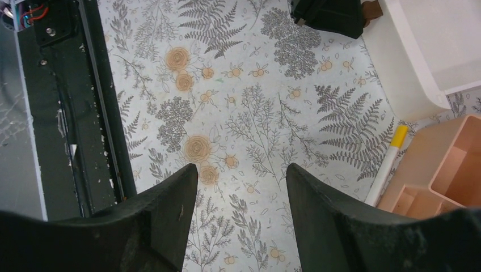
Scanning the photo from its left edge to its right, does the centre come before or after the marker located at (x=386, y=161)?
before

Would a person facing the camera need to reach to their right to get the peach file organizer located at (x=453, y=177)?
no

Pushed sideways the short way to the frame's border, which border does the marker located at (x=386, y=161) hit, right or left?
right

